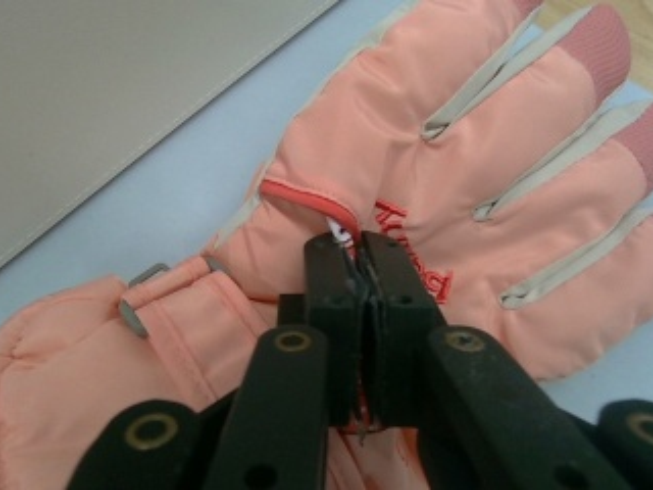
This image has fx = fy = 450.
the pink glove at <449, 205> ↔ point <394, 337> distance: 4.5 cm.
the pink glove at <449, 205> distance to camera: 10.8 cm.
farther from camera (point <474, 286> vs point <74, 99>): Point <74, 99>.
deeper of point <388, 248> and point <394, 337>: Point <388, 248>.
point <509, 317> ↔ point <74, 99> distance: 12.6 cm.
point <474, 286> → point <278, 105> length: 10.3 cm.
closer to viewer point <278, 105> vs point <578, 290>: Point <578, 290>.
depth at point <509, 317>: 9.7 cm.
